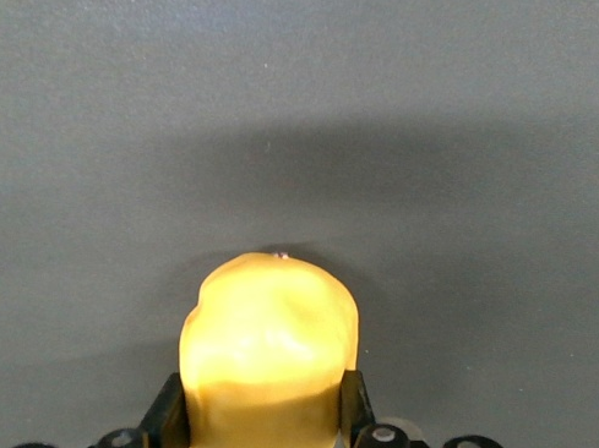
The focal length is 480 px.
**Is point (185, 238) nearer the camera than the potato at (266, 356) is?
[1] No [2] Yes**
[1] No

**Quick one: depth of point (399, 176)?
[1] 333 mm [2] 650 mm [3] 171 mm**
[3] 171 mm

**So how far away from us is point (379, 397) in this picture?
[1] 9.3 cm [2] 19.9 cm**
[2] 19.9 cm

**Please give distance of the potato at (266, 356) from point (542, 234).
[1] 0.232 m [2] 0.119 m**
[2] 0.119 m

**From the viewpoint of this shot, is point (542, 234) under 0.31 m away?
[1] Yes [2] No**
[1] Yes

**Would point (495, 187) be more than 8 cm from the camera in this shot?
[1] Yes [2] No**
[1] Yes

